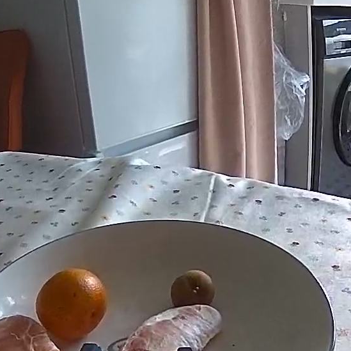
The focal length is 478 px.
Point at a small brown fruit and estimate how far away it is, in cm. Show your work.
Position in the image: (191, 289)
Opposite edges: (170, 289), (214, 287)
Apparent span = sqrt((214 - 170)**2 + (289 - 287)**2) = 44 px
Actual span ~ 2.7 cm
Depth = focal length * actual span / apparent span = 478 * 2.7 / 44 = 29.3 cm
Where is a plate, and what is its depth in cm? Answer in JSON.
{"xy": [306, 306], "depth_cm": 25.6}
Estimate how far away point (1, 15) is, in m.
1.216
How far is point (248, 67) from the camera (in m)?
1.208
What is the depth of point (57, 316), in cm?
27.3
